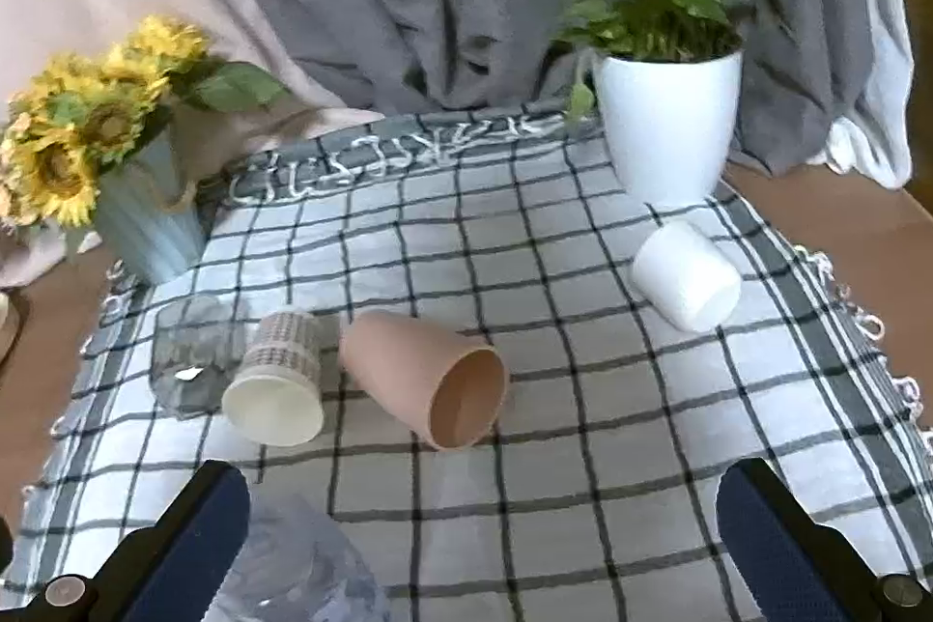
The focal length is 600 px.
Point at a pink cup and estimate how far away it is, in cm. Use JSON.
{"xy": [428, 378], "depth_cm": 35.9}
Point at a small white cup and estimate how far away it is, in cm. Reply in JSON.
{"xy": [686, 276], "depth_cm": 40.7}
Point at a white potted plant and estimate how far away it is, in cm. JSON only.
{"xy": [668, 117], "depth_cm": 48.4}
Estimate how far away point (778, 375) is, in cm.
39.1
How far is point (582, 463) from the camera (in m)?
0.373
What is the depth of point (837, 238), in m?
0.492
